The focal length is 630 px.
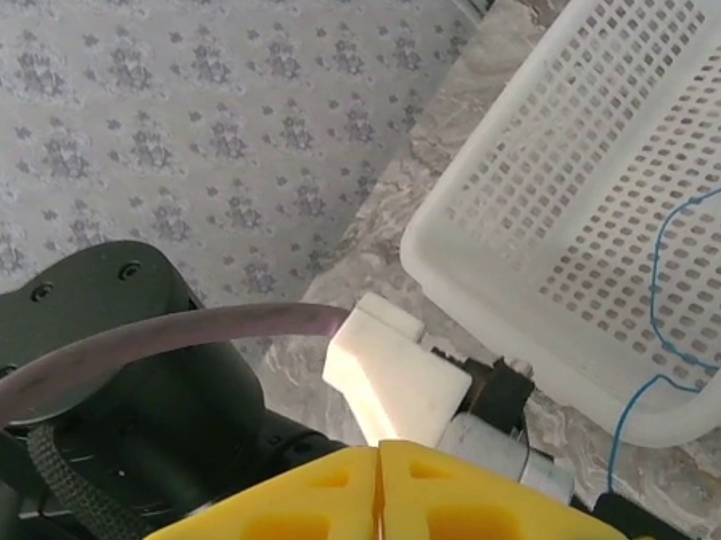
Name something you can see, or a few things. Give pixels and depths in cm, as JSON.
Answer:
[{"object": "white basket", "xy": [578, 76], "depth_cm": 46.0}]

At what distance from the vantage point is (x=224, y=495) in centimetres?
17.7

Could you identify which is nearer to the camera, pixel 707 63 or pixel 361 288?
pixel 707 63

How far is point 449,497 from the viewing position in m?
0.074

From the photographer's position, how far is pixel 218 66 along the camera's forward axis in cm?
69.8

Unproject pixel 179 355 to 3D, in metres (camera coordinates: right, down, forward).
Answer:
(-0.043, 0.020, 0.152)

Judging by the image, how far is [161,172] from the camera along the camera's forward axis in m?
0.698

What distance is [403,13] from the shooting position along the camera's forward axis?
31.07 inches

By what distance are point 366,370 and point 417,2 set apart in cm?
76.6

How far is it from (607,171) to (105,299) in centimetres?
41.5

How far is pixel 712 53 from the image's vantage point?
1.524ft

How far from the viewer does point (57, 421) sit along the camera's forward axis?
13.9cm

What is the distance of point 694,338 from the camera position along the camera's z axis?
0.371m

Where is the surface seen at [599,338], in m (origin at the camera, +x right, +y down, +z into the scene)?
(0.160, 0.046, 0.421)

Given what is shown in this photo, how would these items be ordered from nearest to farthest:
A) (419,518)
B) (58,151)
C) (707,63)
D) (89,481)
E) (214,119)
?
1. (419,518)
2. (89,481)
3. (707,63)
4. (58,151)
5. (214,119)

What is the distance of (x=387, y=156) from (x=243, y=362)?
674mm

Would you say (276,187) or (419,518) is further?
(276,187)

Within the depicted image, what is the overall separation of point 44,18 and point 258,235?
1.058ft
